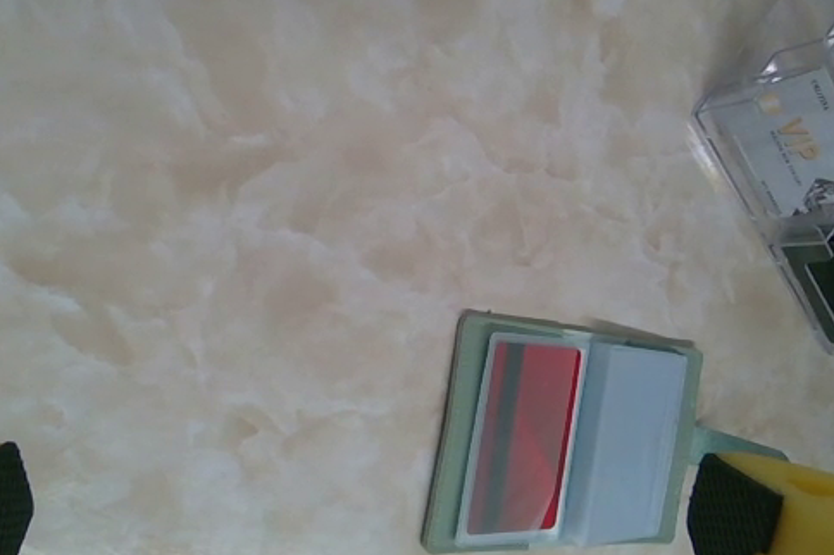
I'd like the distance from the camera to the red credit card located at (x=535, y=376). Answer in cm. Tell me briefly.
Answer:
Estimated at 30.8 centimetres.
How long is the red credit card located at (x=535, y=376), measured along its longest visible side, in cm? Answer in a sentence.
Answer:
I make the red credit card located at (x=535, y=376) about 8.6 centimetres.
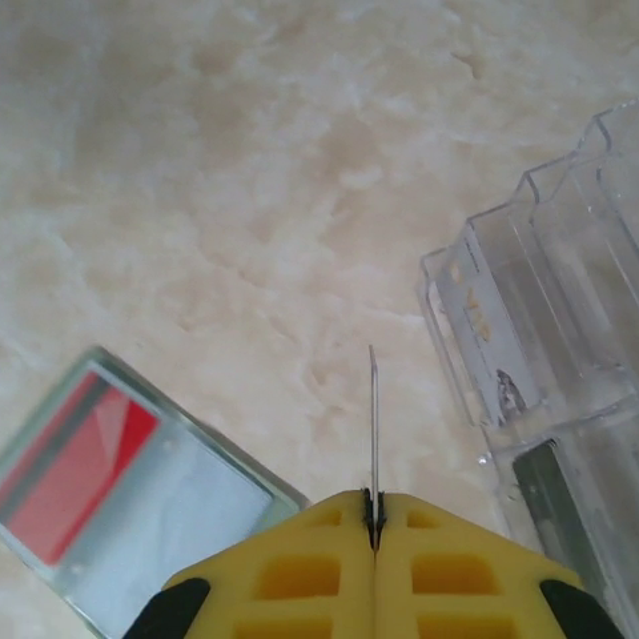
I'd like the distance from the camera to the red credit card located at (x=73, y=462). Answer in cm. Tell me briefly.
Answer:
Estimated at 27.0 centimetres.
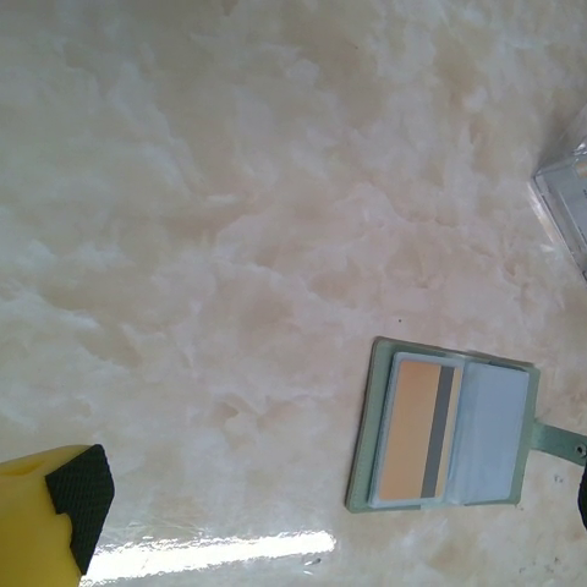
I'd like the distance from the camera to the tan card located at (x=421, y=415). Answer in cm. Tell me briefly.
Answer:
Estimated at 30.5 centimetres.
